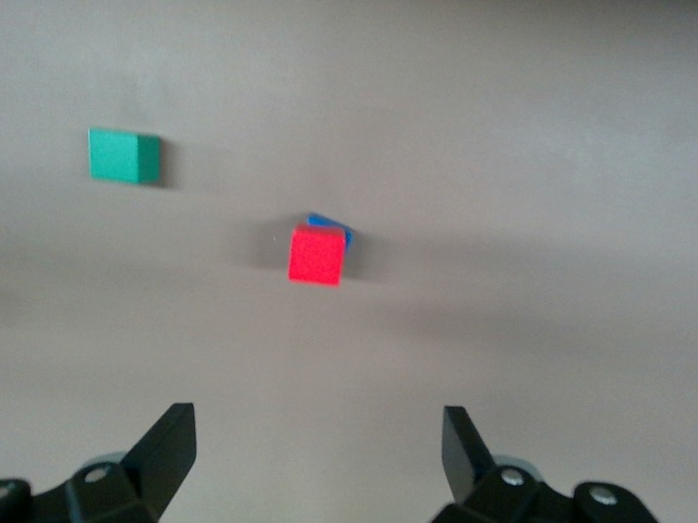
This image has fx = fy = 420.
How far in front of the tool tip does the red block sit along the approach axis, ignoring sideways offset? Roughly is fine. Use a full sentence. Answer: The approach depth from the fingertips to the red block is about 25 centimetres.
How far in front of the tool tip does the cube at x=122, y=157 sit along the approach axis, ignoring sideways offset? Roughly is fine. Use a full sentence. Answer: The approach depth from the fingertips to the cube at x=122, y=157 is about 27 centimetres.
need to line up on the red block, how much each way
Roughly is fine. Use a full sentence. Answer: To center the red block on the tool axis, the gripper moves 2 centimetres left and 3 centimetres up.
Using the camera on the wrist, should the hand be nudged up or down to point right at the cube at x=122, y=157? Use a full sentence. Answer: Judging by the wrist camera, the tool tip reaches alignment with the cube at x=122, y=157 by moving up.
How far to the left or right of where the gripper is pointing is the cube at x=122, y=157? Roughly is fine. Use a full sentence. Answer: Seen from the wrist camera, the cube at x=122, y=157 is offset from the fingertips by 21 centimetres left.
